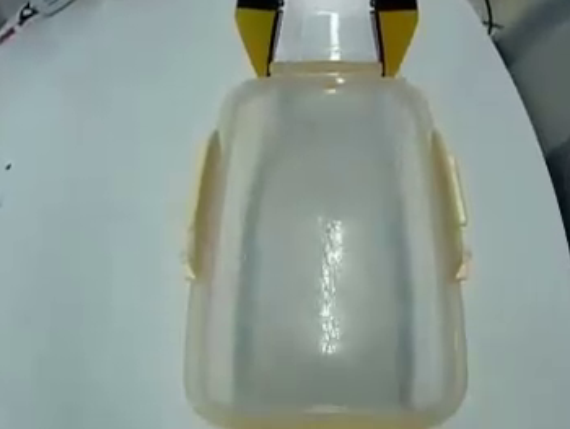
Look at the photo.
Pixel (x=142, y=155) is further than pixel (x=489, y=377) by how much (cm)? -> 11.8
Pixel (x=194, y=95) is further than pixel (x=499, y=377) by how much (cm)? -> 14.7
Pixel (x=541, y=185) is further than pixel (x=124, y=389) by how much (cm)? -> 3.8
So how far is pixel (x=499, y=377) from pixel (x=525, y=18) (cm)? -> 41.5
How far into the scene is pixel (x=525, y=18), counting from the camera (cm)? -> 30.4
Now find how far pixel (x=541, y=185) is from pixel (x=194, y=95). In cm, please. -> 33.3
